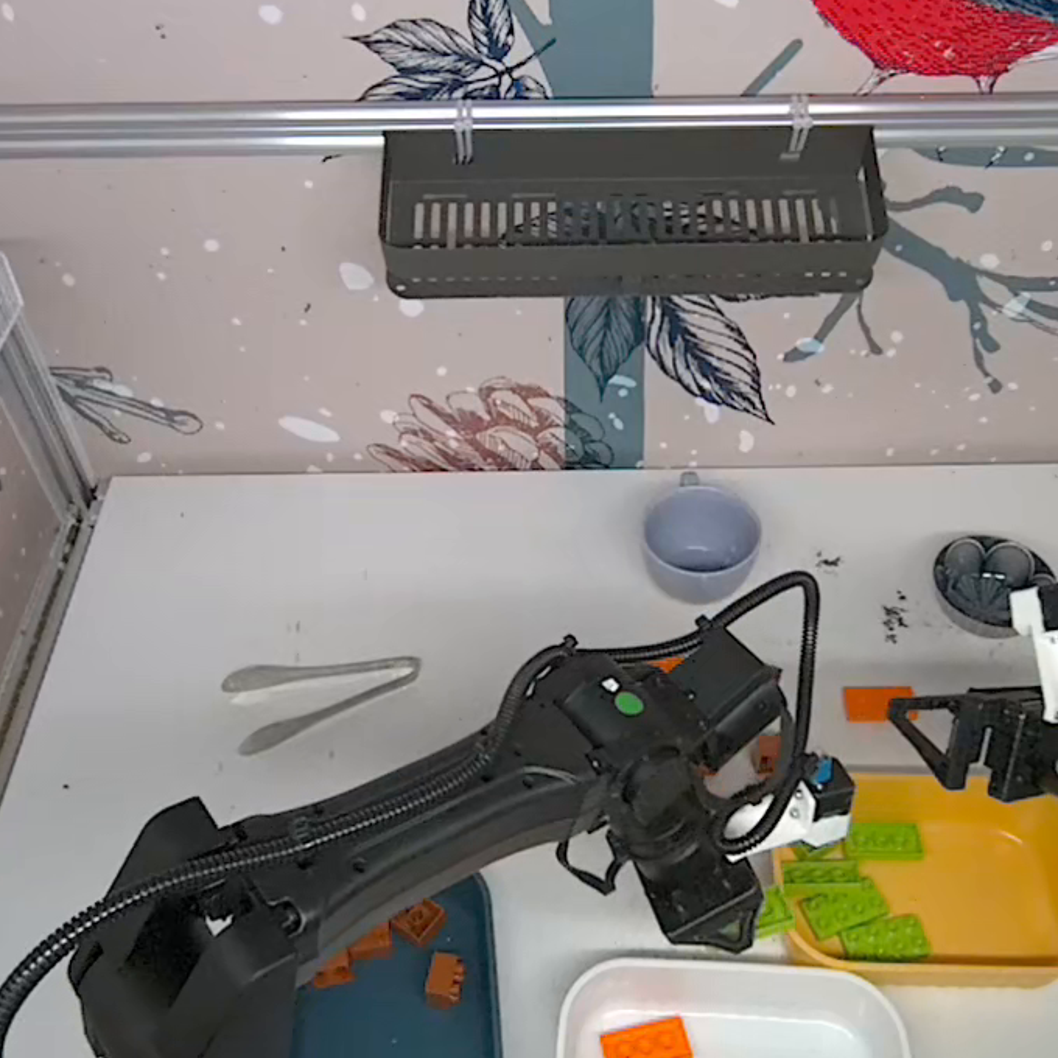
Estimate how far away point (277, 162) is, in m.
1.021
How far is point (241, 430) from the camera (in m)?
1.245
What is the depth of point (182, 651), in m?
1.097
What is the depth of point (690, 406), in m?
1.242
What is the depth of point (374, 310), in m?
1.145
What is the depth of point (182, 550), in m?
1.238
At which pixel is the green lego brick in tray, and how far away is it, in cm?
(831, 917), 90.4 cm
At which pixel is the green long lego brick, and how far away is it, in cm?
(903, 934), 89.8 cm
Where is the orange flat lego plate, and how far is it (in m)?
(658, 1041), 0.844 m
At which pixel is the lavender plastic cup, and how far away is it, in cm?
(702, 540), 115.3 cm
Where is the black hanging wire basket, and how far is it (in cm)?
(500, 215), 110.4 cm
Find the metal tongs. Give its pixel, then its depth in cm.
(408, 666), 108.6 cm
